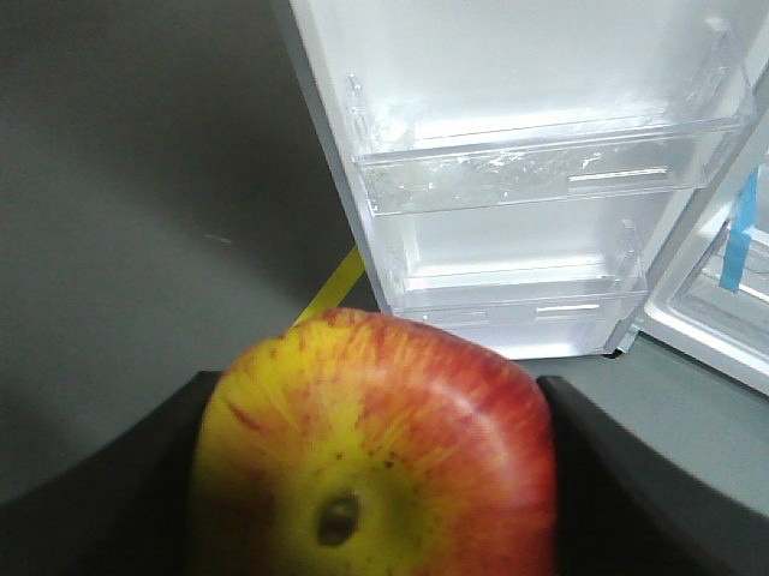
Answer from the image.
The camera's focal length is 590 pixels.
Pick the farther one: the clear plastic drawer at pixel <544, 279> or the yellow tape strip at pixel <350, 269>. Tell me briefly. The yellow tape strip is more distant.
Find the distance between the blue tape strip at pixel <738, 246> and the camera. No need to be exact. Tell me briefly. I'd say 82 centimeters.
